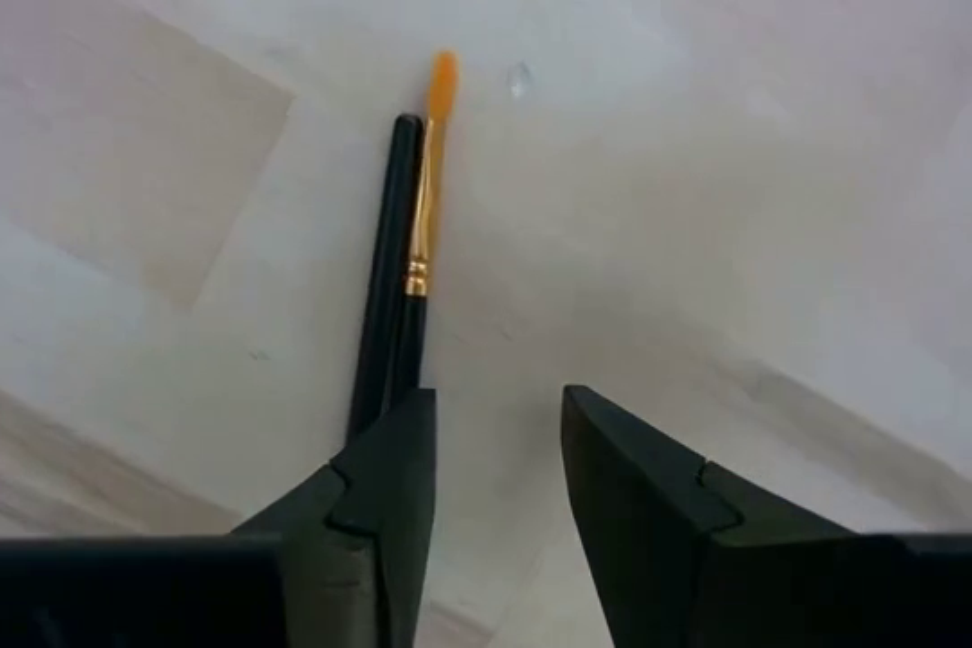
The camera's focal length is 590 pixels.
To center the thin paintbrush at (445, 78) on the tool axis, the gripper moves 0.013 m left and 0.060 m up.
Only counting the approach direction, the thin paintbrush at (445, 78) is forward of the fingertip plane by 0.018 m.
